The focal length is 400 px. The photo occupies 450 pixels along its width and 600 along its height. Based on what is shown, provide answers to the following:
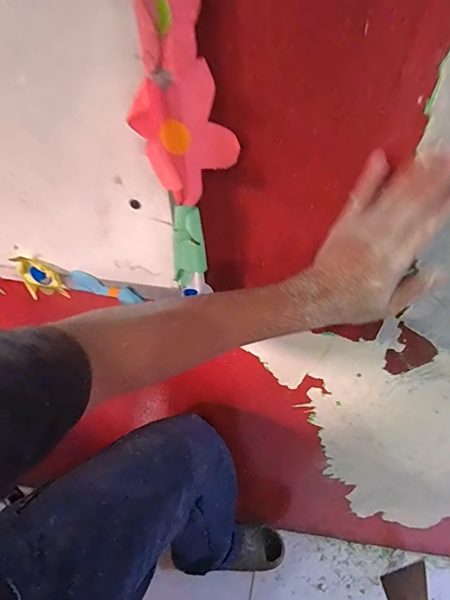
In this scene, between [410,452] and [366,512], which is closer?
[410,452]

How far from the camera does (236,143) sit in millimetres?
365

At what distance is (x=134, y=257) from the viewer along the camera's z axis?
1.436ft

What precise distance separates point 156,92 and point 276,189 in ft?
0.405

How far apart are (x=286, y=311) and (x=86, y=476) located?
0.354 metres

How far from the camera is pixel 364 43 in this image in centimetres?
30.7

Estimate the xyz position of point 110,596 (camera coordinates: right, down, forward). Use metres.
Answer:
(-0.135, 0.349, 0.431)

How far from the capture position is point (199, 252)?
40.8cm

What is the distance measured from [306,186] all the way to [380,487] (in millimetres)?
594

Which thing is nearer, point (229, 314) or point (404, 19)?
point (404, 19)

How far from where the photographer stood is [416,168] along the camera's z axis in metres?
0.329

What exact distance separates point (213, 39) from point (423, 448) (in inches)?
23.48

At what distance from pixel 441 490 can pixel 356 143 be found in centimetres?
62.5

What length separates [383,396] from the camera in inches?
20.66

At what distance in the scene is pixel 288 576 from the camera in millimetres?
820

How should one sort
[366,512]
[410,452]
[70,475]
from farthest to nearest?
[366,512], [410,452], [70,475]

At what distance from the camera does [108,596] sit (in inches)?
16.94

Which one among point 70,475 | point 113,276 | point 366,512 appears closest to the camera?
point 113,276

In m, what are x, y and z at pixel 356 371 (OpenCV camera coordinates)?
(0.177, 0.098, 0.506)

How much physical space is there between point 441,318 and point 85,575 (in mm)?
498

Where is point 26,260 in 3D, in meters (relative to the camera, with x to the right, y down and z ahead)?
(-0.209, -0.036, 0.467)

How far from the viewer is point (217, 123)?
35.3cm

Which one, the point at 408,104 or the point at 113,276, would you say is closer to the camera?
the point at 408,104
